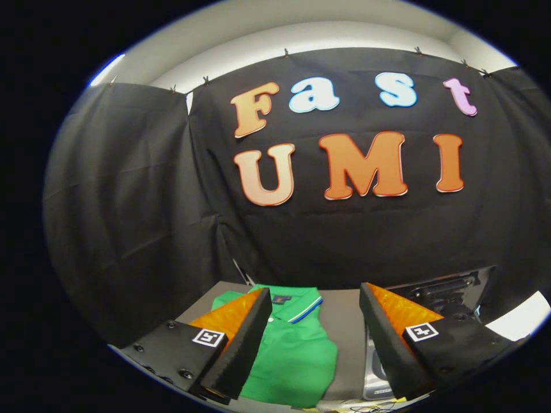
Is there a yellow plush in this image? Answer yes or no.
No.

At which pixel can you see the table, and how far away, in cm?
(346,338), 23.1 centimetres

